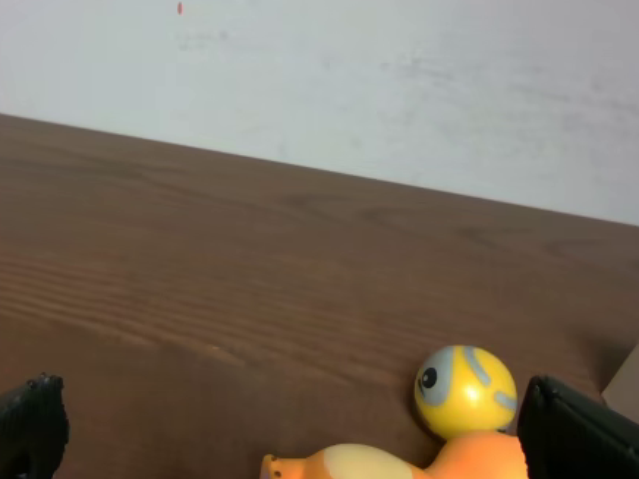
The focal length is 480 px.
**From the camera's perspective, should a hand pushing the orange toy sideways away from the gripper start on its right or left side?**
Left.

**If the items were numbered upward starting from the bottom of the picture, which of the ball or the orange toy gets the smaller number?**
The orange toy.

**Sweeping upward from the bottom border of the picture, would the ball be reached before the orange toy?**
No.

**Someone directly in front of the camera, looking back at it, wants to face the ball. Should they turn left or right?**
Left.

